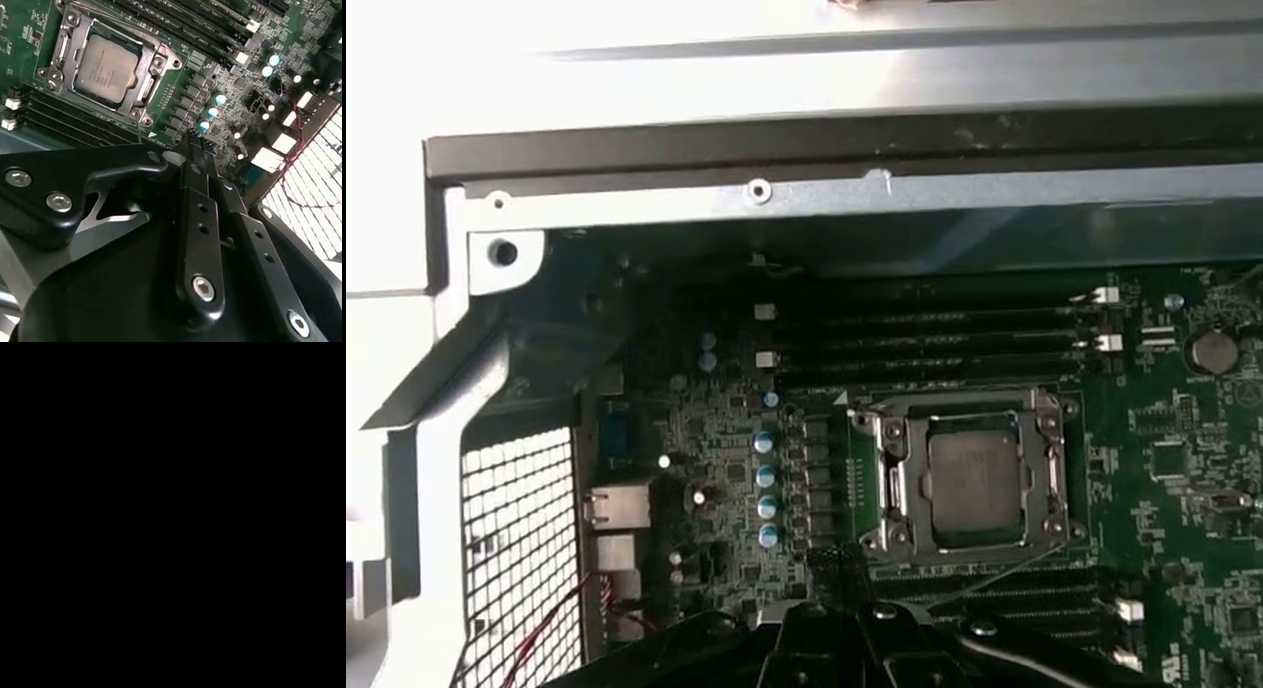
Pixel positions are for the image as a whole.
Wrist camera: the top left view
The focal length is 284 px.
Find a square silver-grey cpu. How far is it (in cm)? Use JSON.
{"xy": [106, 68], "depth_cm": 22.0}
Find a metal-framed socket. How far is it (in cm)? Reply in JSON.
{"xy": [60, 53], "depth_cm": 21.6}
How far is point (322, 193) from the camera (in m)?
0.180
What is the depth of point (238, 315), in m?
0.068
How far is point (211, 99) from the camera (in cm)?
23.8
